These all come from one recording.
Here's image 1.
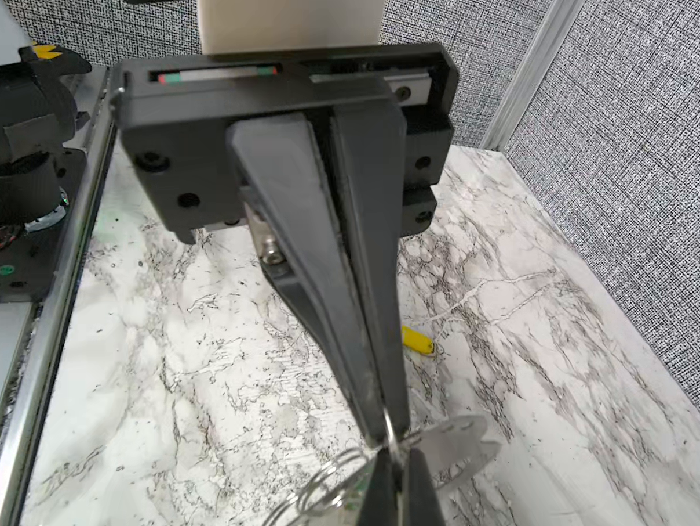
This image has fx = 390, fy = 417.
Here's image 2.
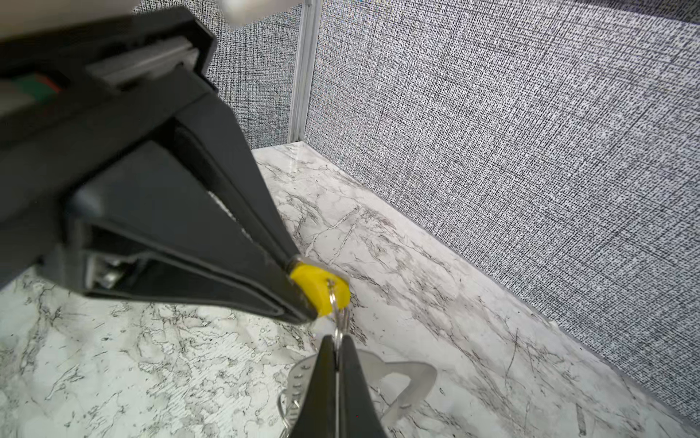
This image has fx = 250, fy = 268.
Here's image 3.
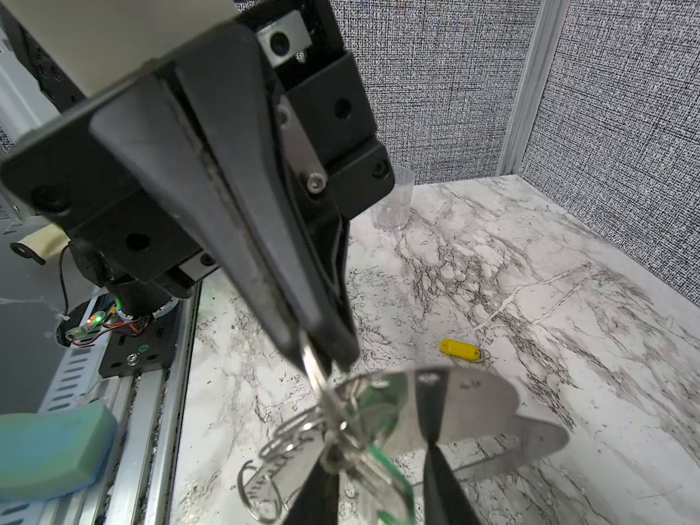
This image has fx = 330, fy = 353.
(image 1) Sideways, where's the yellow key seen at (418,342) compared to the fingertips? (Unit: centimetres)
2.1 cm right
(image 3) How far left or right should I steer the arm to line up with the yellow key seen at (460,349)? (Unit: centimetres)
10.0 cm right
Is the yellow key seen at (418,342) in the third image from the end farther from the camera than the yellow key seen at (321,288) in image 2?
Yes
